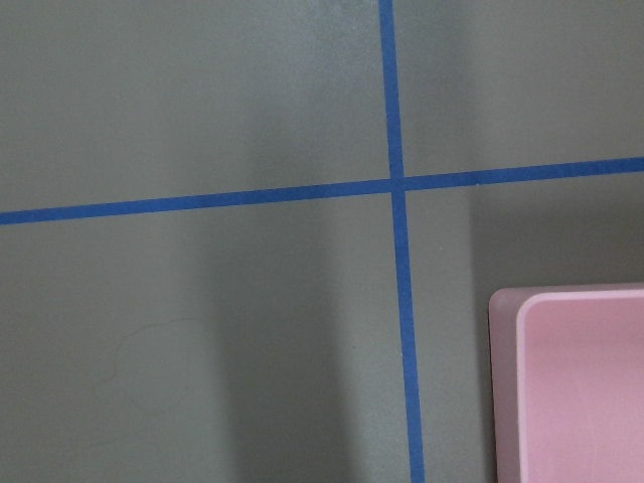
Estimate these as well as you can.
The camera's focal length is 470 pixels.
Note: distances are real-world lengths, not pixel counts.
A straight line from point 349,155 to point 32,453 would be 349 mm long.
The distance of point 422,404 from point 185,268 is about 205 mm.
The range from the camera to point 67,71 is 366 mm.
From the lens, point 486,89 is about 333 mm away.
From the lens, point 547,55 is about 328 mm away.
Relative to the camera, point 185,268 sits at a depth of 359 mm.
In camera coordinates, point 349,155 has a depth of 344 mm.
